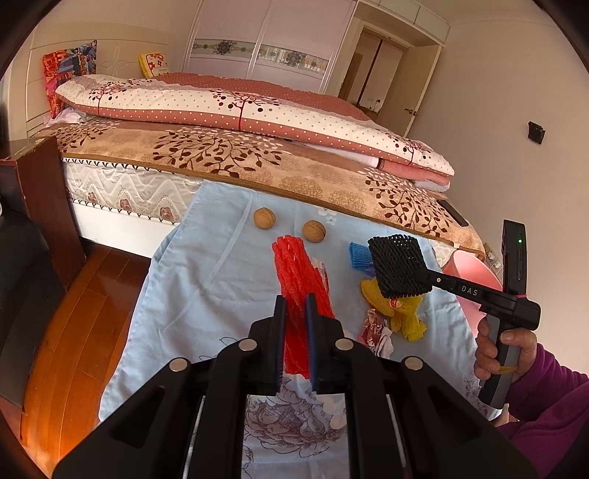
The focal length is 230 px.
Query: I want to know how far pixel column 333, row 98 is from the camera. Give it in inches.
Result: 58.4
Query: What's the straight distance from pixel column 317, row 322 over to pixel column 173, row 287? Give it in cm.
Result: 20.2
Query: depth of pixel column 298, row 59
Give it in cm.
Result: 192.2
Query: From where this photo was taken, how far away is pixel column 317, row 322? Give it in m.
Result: 0.094
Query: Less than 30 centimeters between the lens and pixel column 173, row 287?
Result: Yes
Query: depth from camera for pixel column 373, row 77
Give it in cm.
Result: 271.5
